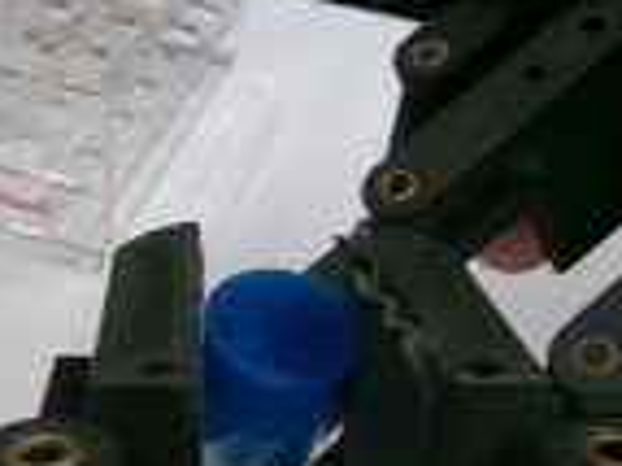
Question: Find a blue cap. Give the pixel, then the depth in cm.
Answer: (276,376), 9 cm

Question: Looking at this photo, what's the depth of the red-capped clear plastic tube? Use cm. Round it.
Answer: There isn't a red-capped clear plastic tube in this view.

